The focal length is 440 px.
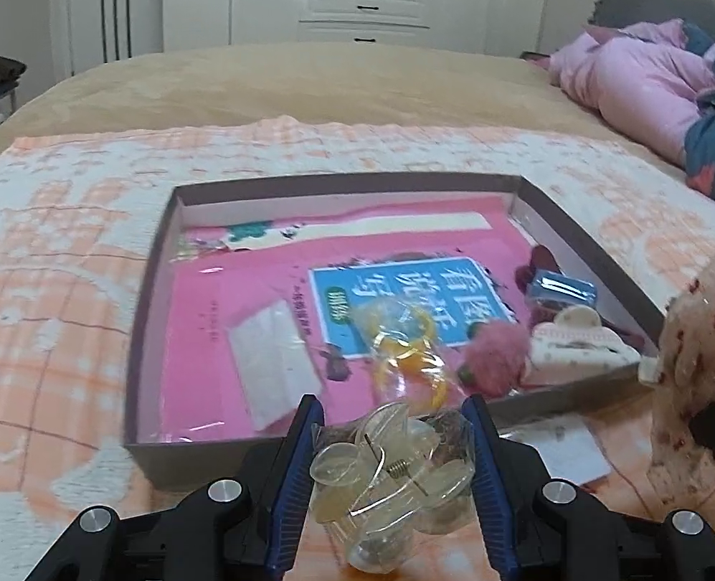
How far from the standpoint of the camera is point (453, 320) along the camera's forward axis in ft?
0.88

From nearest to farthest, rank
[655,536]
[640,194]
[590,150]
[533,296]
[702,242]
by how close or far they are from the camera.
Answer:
[655,536] → [533,296] → [702,242] → [640,194] → [590,150]

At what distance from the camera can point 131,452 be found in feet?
0.48

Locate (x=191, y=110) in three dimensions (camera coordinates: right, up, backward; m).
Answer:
(-0.255, 0.272, -0.601)

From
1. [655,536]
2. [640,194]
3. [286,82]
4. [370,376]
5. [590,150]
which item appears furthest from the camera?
[286,82]

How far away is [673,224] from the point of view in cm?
41.5

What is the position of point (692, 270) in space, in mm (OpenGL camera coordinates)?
(323, 22, -339)

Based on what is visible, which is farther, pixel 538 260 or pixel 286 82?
pixel 286 82

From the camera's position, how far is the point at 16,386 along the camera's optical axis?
195 millimetres

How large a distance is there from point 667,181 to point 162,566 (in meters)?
0.74

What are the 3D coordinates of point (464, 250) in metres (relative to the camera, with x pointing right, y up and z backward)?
(0.081, 0.031, -0.330)

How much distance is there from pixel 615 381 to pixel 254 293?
0.22 m

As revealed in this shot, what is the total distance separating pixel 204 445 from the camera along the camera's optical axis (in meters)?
0.15

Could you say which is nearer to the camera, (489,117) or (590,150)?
(590,150)

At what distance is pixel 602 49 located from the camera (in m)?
0.78

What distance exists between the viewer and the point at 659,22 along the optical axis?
1.23 metres

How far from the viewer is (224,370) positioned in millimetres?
225

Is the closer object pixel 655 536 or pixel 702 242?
pixel 655 536

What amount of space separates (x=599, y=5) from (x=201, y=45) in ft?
6.95

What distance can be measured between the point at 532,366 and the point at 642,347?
95 mm

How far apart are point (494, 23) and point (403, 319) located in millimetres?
2809

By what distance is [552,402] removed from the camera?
0.618 feet

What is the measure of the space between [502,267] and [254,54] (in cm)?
117.8
